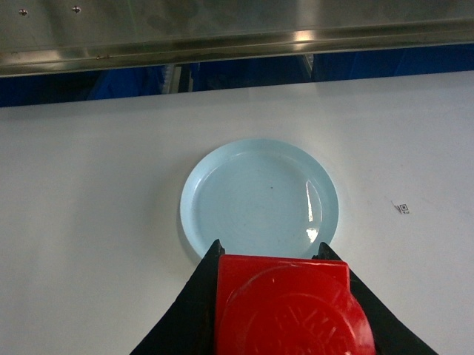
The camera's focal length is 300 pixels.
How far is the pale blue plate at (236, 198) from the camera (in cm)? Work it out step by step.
Physical size ≈ 18.5 cm
Opposite edges: (181, 198), (337, 198)
Size in pixels = 337 − 181 = 156 px
Distance from the camera = focal length × physical size / size in pixels = 300 × 18.5 / 156 = 35.6 cm
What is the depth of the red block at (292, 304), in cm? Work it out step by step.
Physical size ≈ 3.1 cm
Opposite edges: (215, 304), (360, 304)
Size in pixels = 360 − 215 = 145 px
Distance from the camera = focal length × physical size / size in pixels = 300 × 3.1 / 145 = 6.4 cm
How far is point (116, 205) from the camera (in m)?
0.367
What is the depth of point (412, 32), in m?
0.382
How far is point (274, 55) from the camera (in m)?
0.386
